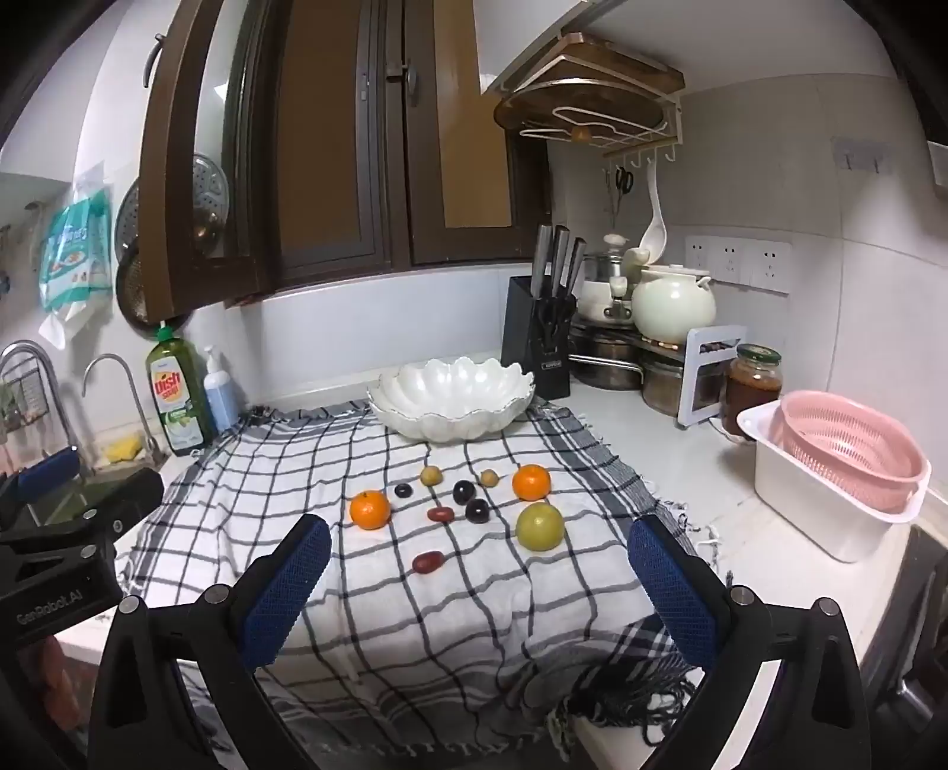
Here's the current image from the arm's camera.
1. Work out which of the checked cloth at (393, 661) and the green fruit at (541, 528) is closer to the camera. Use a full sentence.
The nearer to the camera, of the checked cloth at (393, 661) and the green fruit at (541, 528), is the checked cloth.
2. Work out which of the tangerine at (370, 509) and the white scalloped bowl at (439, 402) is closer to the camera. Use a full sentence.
The nearer to the camera, of the tangerine at (370, 509) and the white scalloped bowl at (439, 402), is the tangerine.
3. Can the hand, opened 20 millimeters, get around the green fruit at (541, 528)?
no
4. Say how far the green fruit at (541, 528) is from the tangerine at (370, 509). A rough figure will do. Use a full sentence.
The distance separating the green fruit at (541, 528) and the tangerine at (370, 509) is roughly 7 inches.
